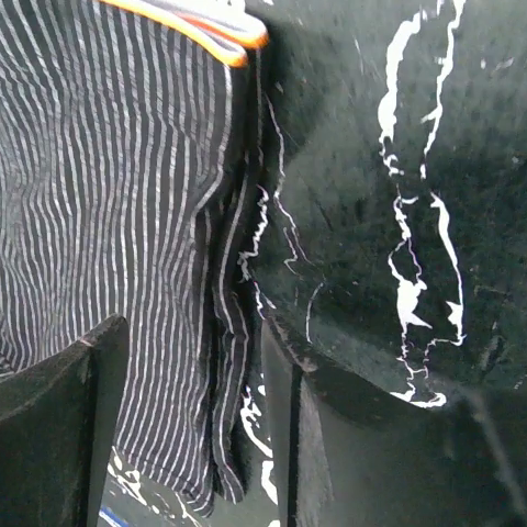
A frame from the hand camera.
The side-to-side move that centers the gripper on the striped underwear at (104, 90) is 30 millimeters left.
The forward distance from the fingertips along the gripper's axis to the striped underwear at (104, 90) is 69 millimeters.
